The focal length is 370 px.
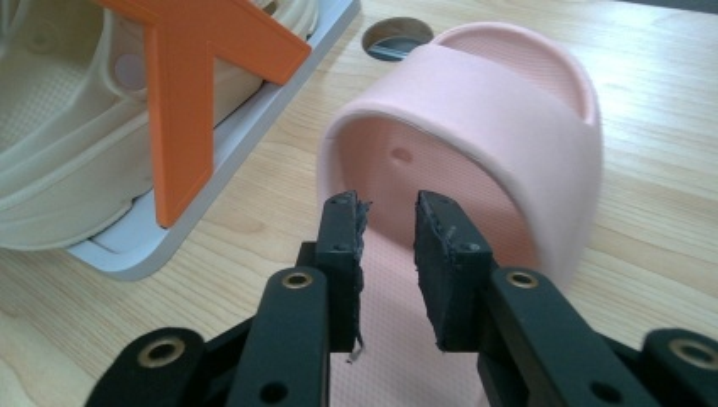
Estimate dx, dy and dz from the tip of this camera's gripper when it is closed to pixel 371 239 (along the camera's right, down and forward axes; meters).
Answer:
(-0.003, 0.011, 0.060)

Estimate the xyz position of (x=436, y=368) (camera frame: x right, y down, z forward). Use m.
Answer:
(0.028, 0.061, 0.134)

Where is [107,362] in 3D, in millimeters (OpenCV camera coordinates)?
(-112, 71, 163)

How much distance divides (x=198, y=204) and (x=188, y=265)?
0.032 m

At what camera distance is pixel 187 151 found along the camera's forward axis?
174 mm

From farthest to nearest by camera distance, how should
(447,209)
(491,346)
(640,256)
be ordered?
(640,256) > (447,209) > (491,346)

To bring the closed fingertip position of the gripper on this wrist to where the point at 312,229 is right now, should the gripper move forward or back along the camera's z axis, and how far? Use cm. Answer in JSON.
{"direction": "forward", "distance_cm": 7.3}

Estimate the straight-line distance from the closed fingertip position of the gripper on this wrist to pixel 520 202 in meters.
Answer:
0.038

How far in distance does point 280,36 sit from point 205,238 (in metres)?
0.120

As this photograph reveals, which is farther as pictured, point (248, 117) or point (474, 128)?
point (248, 117)

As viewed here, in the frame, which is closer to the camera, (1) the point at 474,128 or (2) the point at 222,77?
(1) the point at 474,128

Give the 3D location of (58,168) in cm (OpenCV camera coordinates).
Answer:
(-12.9, -1.5, 15.7)

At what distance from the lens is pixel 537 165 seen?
0.110 metres

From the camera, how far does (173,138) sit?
0.541 feet

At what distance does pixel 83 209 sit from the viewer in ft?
0.565

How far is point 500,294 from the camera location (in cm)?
6.6

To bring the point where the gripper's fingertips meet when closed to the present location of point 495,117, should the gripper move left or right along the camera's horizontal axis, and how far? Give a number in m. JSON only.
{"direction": "right", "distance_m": 0.033}

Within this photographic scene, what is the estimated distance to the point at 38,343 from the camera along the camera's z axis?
0.172 metres

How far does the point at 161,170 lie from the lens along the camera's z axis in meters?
0.166

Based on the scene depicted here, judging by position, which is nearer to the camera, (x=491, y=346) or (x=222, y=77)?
(x=491, y=346)

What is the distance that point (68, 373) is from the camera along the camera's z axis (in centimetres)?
16.3

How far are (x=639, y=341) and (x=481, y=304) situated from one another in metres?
0.111

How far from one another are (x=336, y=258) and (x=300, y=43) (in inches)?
7.54

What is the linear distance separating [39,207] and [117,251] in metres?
0.037

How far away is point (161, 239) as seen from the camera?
0.587 ft

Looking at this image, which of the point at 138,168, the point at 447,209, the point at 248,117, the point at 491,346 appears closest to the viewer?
the point at 491,346

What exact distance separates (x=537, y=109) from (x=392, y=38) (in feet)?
0.643
